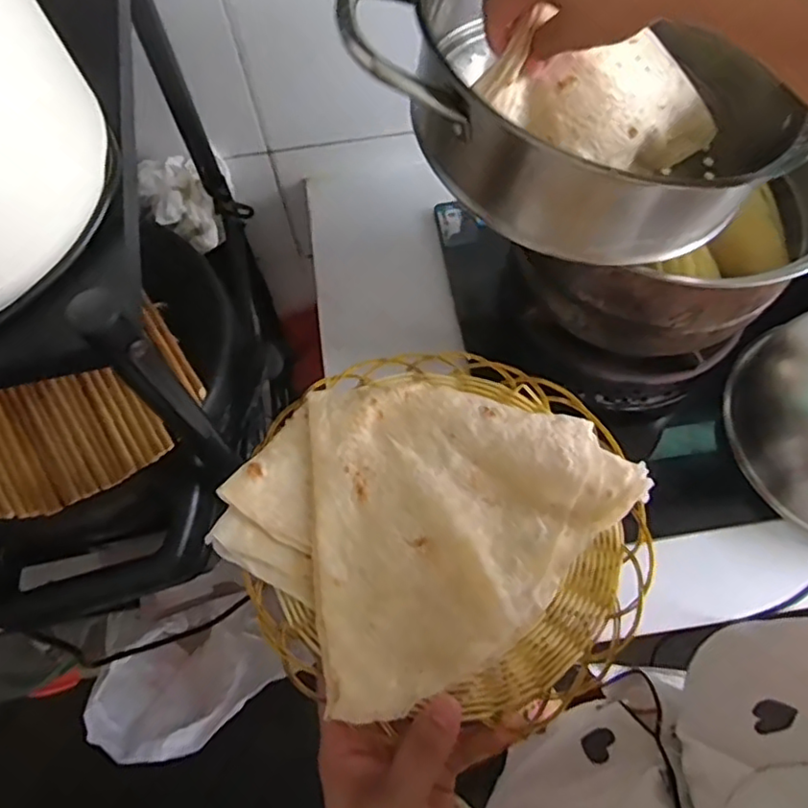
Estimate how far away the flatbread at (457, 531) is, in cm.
36.2
